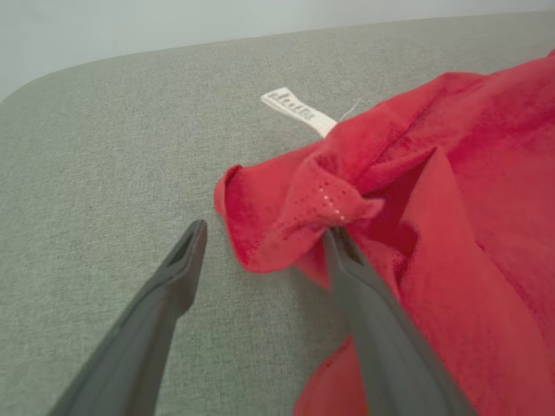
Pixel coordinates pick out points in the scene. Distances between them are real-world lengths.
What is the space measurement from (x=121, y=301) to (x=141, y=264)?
21 mm

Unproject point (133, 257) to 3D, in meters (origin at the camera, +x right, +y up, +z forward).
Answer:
(-0.080, -0.028, 0.150)

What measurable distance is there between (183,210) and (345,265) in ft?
0.366

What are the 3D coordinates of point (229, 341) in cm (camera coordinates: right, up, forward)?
(-2.2, -6.2, 12.7)

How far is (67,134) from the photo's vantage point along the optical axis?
0.224m

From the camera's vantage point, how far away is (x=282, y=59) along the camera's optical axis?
272mm

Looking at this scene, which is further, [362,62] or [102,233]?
[362,62]

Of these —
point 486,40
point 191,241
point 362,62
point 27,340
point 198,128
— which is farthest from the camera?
point 486,40

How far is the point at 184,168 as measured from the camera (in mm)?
186

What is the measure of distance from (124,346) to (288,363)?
84 millimetres

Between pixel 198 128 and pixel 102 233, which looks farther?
pixel 198 128

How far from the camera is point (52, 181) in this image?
0.627 ft

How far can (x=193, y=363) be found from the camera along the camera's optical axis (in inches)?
4.81

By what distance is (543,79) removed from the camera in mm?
176

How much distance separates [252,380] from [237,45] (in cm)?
31.5

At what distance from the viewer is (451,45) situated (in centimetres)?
27.8

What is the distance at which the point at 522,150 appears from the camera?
178mm

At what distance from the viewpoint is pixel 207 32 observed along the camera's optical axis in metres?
0.449

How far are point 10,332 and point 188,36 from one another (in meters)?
0.467

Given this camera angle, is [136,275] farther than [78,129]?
No

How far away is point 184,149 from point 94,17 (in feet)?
1.250

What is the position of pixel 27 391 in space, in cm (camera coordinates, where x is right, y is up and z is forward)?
(-11.6, -8.6, 11.5)

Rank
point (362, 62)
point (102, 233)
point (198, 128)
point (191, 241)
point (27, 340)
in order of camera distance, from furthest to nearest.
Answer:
point (362, 62), point (198, 128), point (102, 233), point (27, 340), point (191, 241)
